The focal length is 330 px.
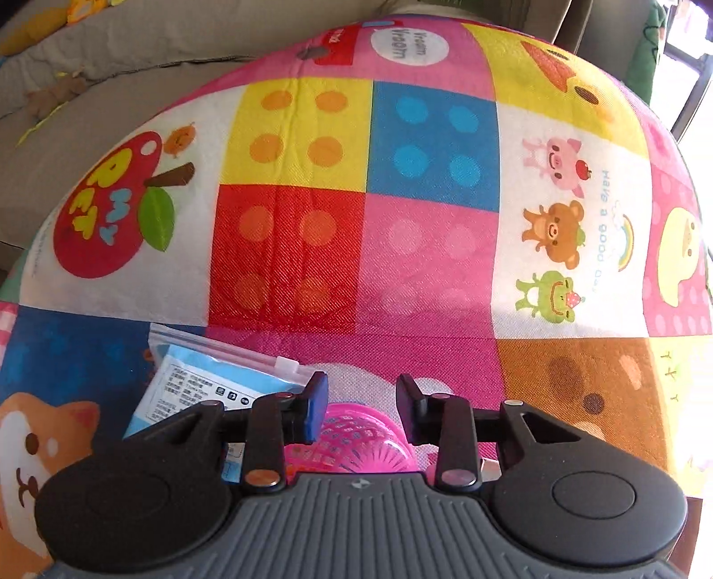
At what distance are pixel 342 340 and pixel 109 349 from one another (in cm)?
16.5

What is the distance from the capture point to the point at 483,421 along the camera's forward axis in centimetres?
8.9

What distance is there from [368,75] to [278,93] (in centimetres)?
7.1

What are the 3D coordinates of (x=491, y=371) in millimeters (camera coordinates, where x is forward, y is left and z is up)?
(210, -89, -48)

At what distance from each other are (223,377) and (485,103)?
0.266 meters

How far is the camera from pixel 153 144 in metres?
0.202

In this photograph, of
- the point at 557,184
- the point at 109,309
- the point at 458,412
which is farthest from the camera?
the point at 557,184

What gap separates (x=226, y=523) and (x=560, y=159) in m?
0.307

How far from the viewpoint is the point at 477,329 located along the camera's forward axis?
0.744 ft

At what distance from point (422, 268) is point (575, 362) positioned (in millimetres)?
145

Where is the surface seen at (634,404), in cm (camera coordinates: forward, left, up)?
(20.1, -23.4, -8.9)

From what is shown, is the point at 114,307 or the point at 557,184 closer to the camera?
the point at 114,307

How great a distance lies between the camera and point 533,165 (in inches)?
8.82

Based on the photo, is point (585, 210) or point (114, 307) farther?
point (585, 210)

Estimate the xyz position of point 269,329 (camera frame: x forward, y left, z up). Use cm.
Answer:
(20.8, 5.9, -1.9)

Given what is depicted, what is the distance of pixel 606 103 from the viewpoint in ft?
0.750

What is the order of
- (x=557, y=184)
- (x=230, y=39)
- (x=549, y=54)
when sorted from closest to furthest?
(x=557, y=184), (x=549, y=54), (x=230, y=39)

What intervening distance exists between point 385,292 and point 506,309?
0.315 feet

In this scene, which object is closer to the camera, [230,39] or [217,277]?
[217,277]

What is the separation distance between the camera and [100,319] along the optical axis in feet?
0.613

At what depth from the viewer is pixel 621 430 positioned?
0.613 ft

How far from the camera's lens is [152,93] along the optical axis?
1.847 ft

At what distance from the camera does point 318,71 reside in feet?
0.704
